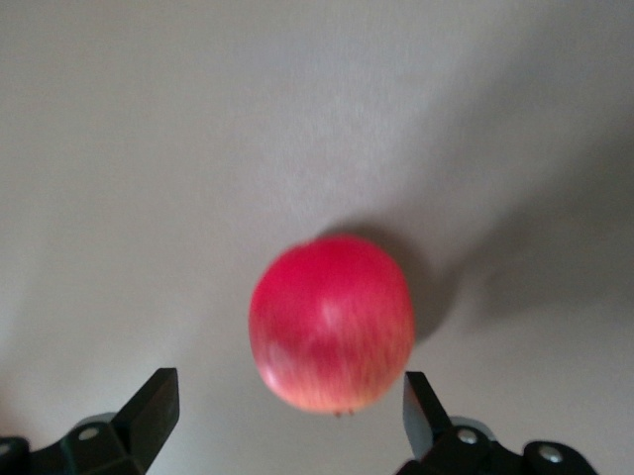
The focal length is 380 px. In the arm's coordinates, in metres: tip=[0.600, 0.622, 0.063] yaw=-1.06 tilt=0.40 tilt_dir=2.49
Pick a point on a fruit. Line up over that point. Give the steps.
Fruit: pixel (333, 325)
Spot straight below the gripper: (294, 378)
Error right in the picture: about 0.016 m
Error up in the picture: about 0.026 m
Picture right, in the arm's axes = (cos(yaw), sin(yaw)) = (cos(-1.06), sin(-1.06)) = (0.489, -0.872)
Picture up, in the arm's axes = (-sin(yaw), cos(yaw)) = (0.872, 0.489)
Move = error right * picture right + error up * picture up = 0.016 * (0.489, -0.872) + 0.026 * (0.872, 0.489) = (0.030, -0.001) m
Goal = tip + move = (0.600, 0.622) + (0.030, -0.001) = (0.630, 0.621) m
Length of the move = sqrt(0.030^2 + (-0.001)^2) = 0.030 m
Already lined up (within 0.02 m)? 0.030 >= 0.02, so no
